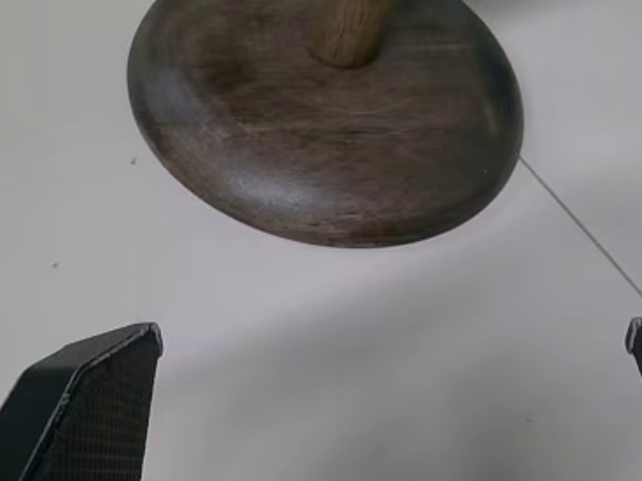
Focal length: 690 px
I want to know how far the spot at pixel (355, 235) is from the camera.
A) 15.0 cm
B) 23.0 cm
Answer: B)
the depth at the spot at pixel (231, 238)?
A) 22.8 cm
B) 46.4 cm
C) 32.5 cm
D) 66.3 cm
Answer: A)
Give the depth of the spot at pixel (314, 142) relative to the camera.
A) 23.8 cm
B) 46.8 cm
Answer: A)
